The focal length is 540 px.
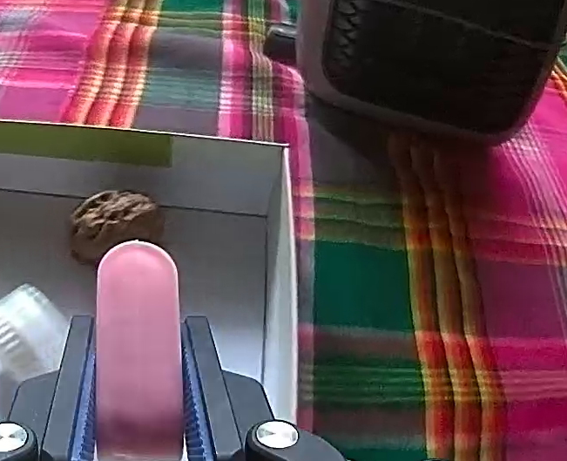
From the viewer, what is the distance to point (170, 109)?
0.748ft

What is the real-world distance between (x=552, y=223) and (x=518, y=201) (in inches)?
0.79

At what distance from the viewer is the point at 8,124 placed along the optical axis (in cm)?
15.7

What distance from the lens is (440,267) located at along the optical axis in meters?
0.20

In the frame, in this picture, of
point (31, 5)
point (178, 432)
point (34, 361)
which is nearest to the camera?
point (178, 432)

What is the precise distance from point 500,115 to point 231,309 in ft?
0.47

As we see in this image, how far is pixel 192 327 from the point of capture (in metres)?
0.12

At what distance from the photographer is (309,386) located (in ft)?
0.53

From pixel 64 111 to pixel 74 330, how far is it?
0.14 m

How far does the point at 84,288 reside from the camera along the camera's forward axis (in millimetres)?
163

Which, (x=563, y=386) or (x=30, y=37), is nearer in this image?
(x=563, y=386)

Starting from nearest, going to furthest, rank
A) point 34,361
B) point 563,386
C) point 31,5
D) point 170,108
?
point 34,361 < point 563,386 < point 170,108 < point 31,5

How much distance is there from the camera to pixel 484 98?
0.21m

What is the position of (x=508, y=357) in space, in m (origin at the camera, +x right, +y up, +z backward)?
(0.084, -0.045, -0.180)

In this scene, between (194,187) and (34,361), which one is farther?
(194,187)

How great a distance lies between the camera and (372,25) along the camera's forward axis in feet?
0.66

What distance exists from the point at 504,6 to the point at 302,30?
8.9 cm

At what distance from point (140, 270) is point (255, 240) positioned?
0.08 meters

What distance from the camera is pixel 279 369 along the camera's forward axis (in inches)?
5.41

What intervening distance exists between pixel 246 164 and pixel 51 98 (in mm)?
107

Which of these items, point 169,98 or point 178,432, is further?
point 169,98

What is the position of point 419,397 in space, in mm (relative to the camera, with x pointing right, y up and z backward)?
(46, -53, -164)

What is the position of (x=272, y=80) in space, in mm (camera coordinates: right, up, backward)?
(-4, 70, -248)
